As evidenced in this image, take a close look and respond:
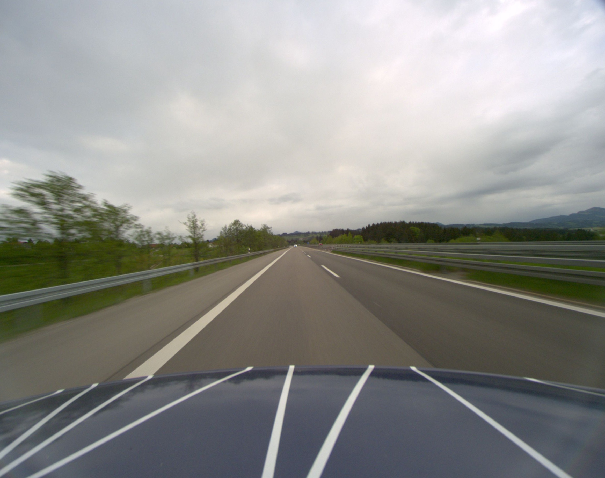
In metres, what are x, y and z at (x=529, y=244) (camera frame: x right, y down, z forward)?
(22.66, 0.60, 24.65)

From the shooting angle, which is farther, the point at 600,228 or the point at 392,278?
the point at 600,228

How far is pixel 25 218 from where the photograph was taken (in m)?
13.1

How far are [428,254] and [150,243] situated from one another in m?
29.7

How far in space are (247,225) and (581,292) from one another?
6440 centimetres

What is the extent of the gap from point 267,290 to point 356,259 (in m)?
16.0

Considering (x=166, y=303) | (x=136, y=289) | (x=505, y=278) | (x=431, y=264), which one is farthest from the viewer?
(x=431, y=264)

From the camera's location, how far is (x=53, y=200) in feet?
42.4

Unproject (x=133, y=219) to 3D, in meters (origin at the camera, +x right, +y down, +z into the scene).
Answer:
(-15.88, -1.80, 21.47)

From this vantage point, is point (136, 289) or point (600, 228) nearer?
point (136, 289)

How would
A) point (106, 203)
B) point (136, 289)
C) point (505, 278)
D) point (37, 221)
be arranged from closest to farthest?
point (505, 278) < point (136, 289) < point (37, 221) < point (106, 203)

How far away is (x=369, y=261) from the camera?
2012 cm

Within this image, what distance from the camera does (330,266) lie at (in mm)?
17175

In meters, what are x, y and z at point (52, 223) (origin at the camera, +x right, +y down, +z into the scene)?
(-15.23, -0.93, 13.72)

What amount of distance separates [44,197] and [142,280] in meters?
10.2

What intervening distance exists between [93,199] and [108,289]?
11.9 metres

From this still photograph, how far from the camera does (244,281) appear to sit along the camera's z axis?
10.8 meters

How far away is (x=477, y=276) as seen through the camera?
30.3 feet

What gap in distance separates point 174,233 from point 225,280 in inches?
852

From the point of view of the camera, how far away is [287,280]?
35.9 feet

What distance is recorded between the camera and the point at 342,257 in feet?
87.9

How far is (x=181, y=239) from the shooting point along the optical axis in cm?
2895
